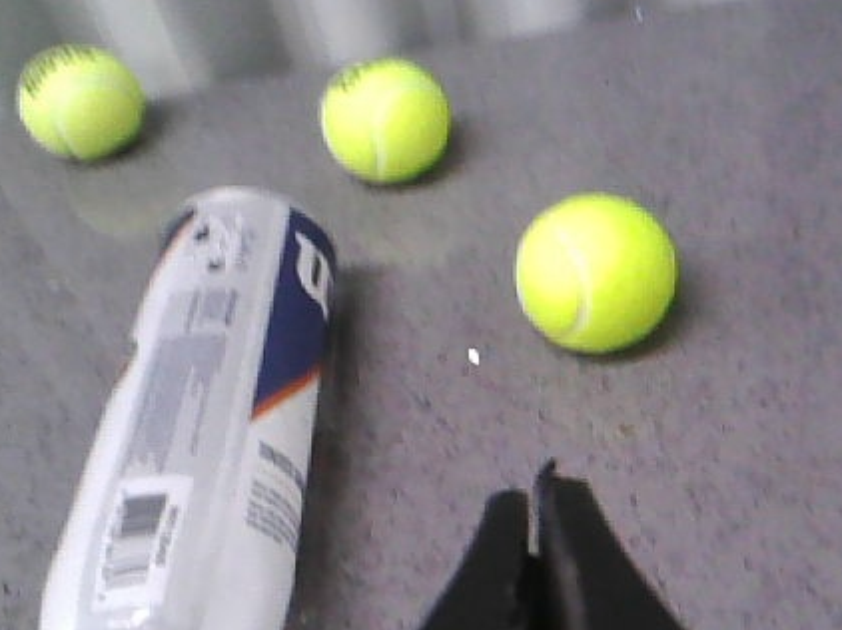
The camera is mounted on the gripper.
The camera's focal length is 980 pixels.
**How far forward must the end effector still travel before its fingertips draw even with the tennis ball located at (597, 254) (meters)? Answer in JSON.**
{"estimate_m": 0.270}

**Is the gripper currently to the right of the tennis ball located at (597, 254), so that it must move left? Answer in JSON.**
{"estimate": false}

